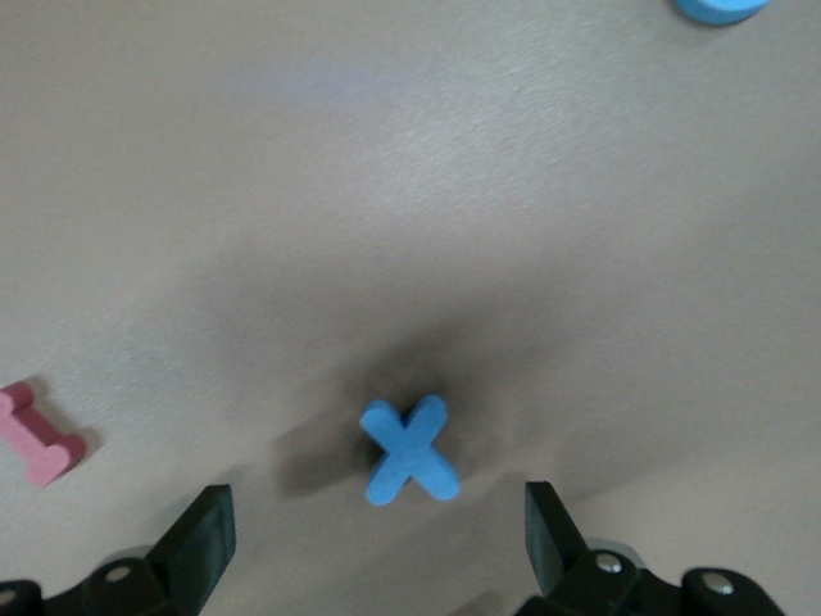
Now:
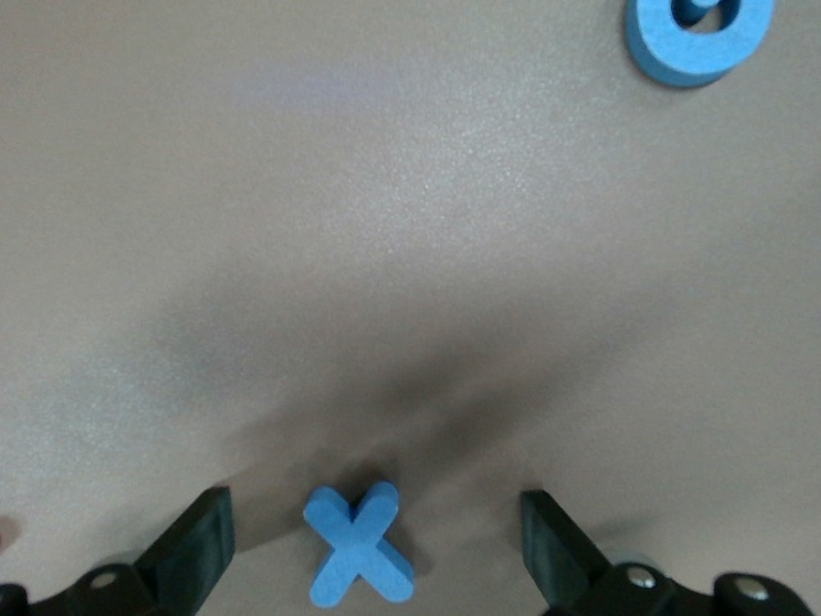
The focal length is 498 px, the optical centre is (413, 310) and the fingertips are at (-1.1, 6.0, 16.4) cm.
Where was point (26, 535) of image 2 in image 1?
[88, 460]
